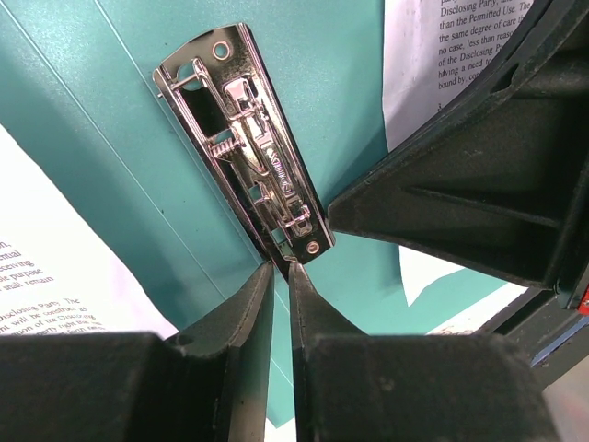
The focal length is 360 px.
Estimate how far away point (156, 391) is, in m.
0.038
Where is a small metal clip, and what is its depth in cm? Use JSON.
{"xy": [215, 87], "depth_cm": 11.3}
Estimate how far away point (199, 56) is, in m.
0.108
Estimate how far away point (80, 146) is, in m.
0.110
